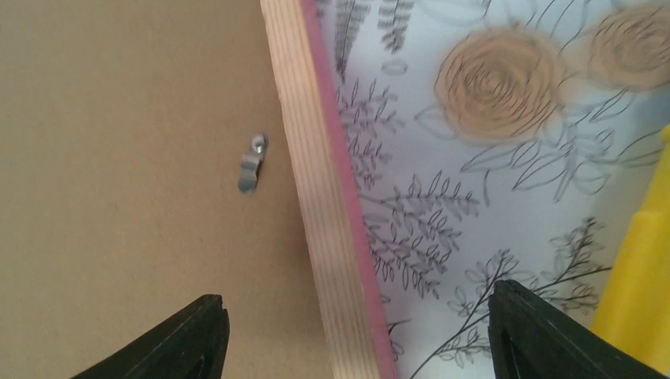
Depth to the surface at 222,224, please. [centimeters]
14.1
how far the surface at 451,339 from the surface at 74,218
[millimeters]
184
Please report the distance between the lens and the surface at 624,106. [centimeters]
10.1
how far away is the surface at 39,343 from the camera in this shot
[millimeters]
171
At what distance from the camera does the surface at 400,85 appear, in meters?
0.124
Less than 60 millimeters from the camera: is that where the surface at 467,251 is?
Nope
